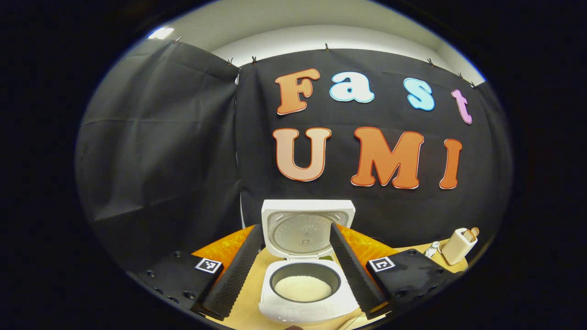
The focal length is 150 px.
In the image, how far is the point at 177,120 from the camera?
52.4 centimetres

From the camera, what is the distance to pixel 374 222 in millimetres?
628

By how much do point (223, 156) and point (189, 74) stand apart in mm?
648

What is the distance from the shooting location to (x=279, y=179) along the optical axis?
0.886 m

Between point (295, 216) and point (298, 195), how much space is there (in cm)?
47.7

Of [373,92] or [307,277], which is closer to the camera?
[307,277]

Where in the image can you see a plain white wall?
(321, 34)

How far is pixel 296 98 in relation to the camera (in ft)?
2.524

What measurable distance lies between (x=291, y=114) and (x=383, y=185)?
0.654 meters

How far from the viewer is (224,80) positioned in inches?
32.05

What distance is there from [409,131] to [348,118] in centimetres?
32.0

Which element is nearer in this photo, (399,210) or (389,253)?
(389,253)

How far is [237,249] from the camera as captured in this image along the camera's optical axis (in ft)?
0.305

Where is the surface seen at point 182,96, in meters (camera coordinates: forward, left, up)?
(0.525, 0.585, 0.426)

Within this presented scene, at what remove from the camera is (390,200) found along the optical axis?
23.14 inches

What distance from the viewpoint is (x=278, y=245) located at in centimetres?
40.4

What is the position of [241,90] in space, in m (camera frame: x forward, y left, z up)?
(0.915, 0.383, 0.649)

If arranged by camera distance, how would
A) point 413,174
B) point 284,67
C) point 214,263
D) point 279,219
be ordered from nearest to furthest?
1. point 214,263
2. point 279,219
3. point 413,174
4. point 284,67
